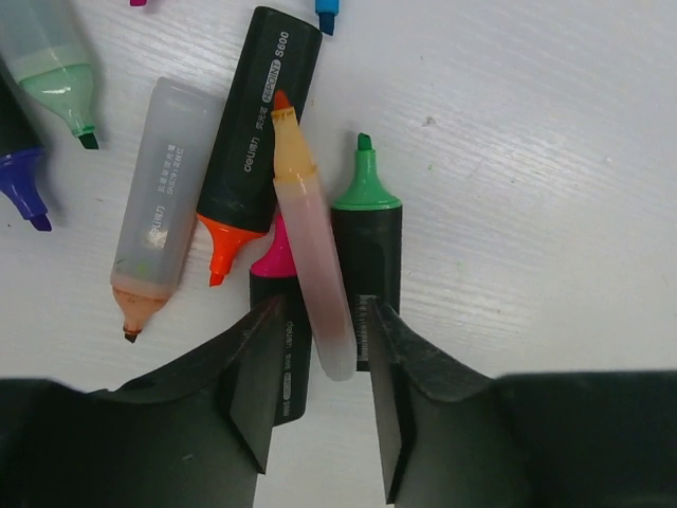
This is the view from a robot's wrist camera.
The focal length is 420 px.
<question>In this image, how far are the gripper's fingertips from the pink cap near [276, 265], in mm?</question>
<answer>24 mm from the fingertips.</answer>
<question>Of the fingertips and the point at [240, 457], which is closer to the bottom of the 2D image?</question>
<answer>The point at [240, 457] is nearer the bottom of the 2D image than the fingertips.</answer>
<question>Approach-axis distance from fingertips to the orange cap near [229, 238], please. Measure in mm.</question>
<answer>Roughly 20 mm.</answer>
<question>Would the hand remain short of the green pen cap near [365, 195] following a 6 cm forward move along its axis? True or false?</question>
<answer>false</answer>
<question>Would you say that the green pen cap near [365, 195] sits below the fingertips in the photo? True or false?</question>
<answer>False.</answer>
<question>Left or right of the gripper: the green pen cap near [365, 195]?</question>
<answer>I'm going with right.</answer>
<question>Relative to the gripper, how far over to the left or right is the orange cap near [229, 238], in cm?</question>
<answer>3.5 cm left, more or less.</answer>
